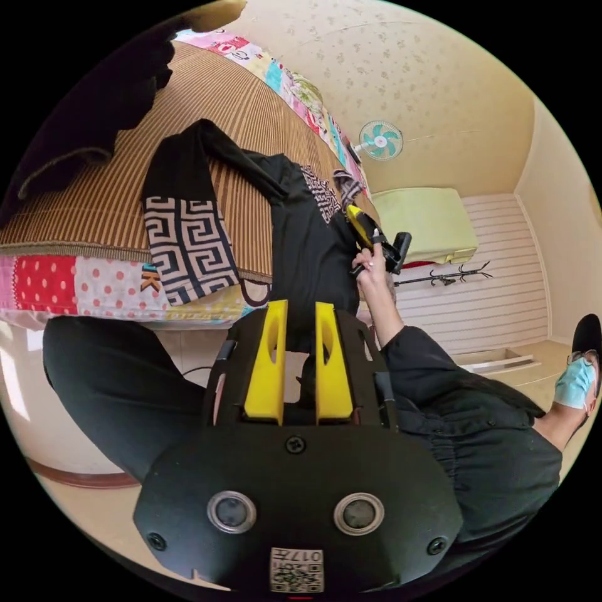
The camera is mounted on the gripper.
Which is farther away in this picture, the point at 456,353 or the point at 251,152? Reply in plain English.
=> I think the point at 456,353.
Give the depth of the point at 403,220 relative to the camera. Reply in plain English.
=> Estimated at 6.6ft.
is the point at 372,180 nearer to camera compared to the point at 340,158
(yes/no)
=> No
Find out if the point at 360,200 is farther than 7ft from the camera
(yes/no)
=> No
Looking at this photo, what's the depth of the point at 382,211? Reply in plain English.
=> I'd estimate 7.0ft.
Could you work out the distance between the point at 251,152 and the point at 456,353? Reply in plain English.
=> Just about 10.2ft.
what's the real distance the point at 360,200 to the point at 340,158
Reply in plain English.
=> Roughly 1.1ft.
